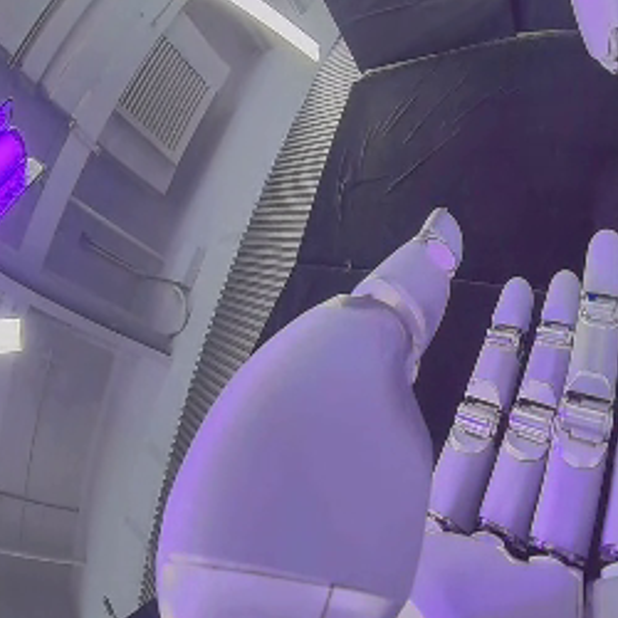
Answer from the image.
depth gap the surface at (512, 28) vs the surface at (574, 203)	31.8 cm.
the surface at (206, 379)-the surface at (189, 152) closer to camera	The surface at (206, 379).
the surface at (542, 60) depth estimate	82.1 cm.
farther from lens, the surface at (349, 13) or the surface at (463, 110)	The surface at (349, 13).
